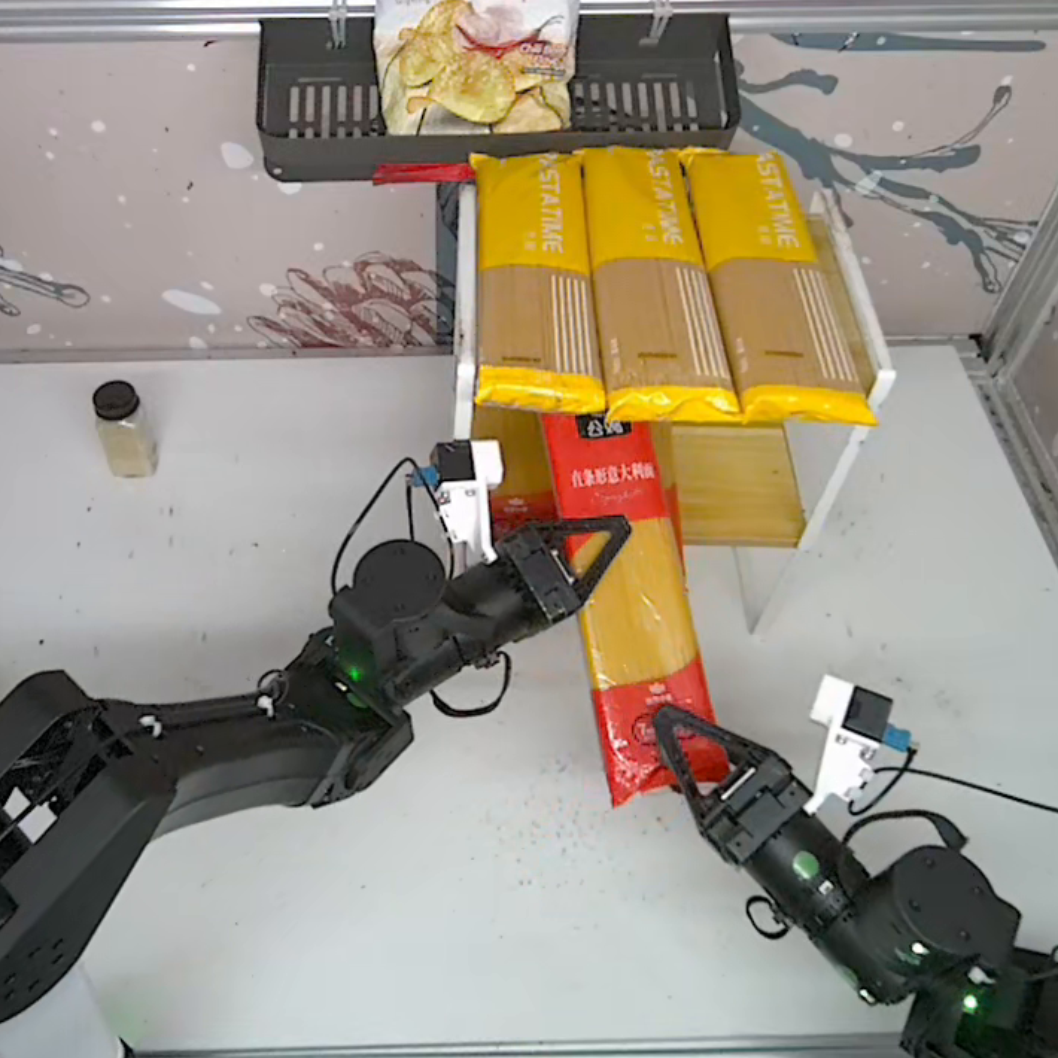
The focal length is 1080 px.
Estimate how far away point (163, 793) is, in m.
0.482
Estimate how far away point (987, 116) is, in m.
1.062
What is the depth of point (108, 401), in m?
1.060
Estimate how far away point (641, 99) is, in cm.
95.7
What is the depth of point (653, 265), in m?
0.793
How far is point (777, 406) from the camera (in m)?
0.716
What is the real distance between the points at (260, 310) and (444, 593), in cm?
66.3
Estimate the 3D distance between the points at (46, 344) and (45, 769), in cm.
84.1
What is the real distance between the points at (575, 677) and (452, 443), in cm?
18.4
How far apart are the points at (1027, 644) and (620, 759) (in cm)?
49.8
